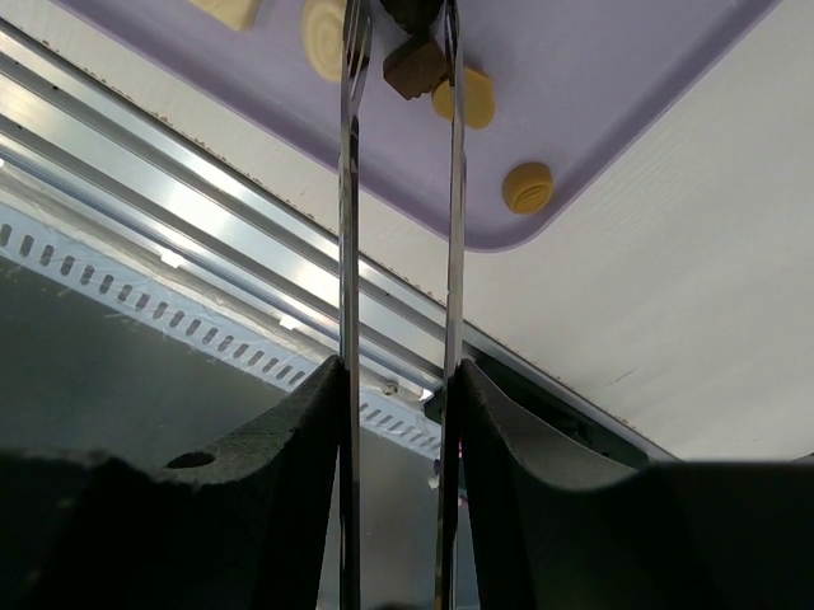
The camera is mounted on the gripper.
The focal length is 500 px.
Operator: How far should the jaws open to grab the chocolate at [416, 64], in mm? Number only.
Robot: 24
Operator: What distance is the lilac tray at [583, 70] from the camera at, in mm? Number only.
Robot: 214
Operator: Determine the distance from the chocolate at [416, 64] to the lilac tray at [583, 70]. Answer in mm. Number only.
Robot: 75
